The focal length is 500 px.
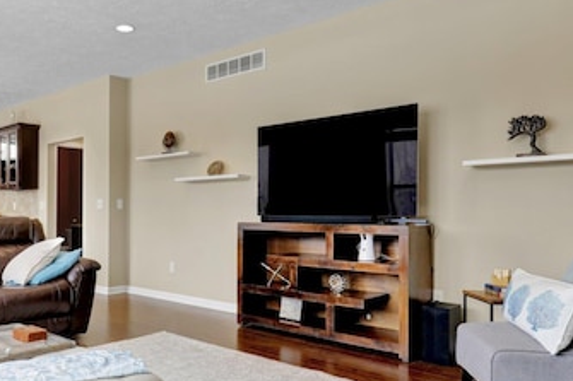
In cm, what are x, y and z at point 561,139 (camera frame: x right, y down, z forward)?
(171, -32, 364)

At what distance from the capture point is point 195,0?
160 inches

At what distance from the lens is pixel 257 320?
172 inches

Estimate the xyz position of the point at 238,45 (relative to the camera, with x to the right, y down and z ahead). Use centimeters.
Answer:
(-53, -149, 522)

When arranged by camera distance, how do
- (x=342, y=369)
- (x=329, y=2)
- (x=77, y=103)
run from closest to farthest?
(x=342, y=369) → (x=329, y=2) → (x=77, y=103)

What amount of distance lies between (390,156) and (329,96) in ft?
3.01

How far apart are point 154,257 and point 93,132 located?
72.9 inches

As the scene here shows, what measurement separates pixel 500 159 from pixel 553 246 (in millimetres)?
649

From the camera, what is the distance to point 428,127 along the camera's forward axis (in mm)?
4133

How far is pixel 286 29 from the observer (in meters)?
4.87

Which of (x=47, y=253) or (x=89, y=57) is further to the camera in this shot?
(x=89, y=57)

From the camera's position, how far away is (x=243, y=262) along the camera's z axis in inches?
179

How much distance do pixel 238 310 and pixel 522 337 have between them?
2.43 meters

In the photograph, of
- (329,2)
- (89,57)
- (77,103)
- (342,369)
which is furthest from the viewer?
(77,103)

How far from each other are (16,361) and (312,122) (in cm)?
305

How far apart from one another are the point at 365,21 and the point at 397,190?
58.8 inches

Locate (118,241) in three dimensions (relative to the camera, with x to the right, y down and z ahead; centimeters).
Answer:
(-212, 65, 603)

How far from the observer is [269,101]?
16.3ft

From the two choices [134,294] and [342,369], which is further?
[134,294]

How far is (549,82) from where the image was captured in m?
3.68

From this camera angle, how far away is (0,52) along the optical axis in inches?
195

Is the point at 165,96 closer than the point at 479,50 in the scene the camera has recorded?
No

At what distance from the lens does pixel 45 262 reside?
3.57m
